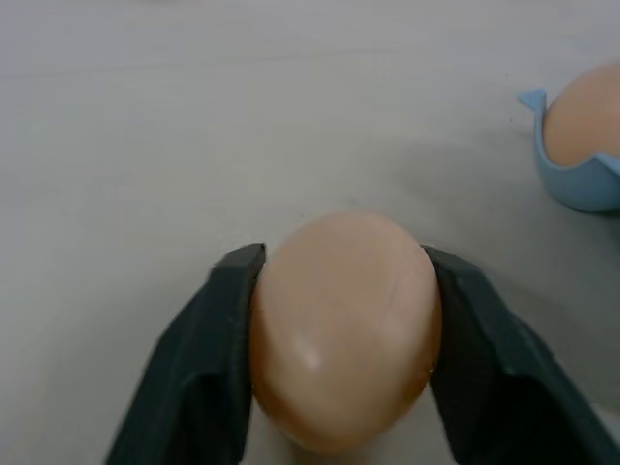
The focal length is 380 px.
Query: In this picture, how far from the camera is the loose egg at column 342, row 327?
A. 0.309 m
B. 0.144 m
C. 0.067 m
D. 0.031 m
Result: C
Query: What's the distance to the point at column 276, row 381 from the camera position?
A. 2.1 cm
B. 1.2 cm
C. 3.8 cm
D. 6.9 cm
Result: D
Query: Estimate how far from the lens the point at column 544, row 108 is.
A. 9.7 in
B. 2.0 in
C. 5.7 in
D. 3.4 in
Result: C
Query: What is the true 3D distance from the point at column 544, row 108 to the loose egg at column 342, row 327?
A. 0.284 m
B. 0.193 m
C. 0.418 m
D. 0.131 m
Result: D
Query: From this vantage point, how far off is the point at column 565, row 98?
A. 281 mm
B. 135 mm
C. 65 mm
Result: B
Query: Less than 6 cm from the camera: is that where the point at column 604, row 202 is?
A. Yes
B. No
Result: B
